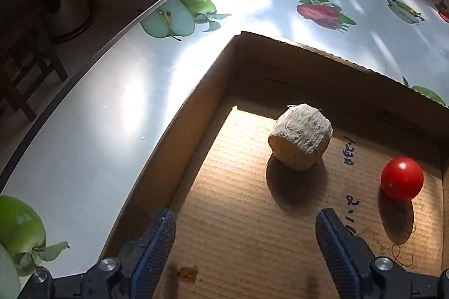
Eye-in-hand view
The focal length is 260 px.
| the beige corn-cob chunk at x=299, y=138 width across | 33 millimeters |
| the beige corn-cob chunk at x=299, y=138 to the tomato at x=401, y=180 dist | 73 millimeters |
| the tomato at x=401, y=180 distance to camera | 139 millimeters |
